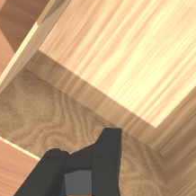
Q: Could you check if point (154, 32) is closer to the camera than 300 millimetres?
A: Yep
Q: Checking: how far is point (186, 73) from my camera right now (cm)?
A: About 23.0 centimetres
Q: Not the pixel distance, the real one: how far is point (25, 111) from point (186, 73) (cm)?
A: About 12.8 centimetres
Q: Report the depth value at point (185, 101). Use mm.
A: About 242 millimetres
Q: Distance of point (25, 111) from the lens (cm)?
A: About 20.4 centimetres
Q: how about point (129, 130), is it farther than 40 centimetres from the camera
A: Nope
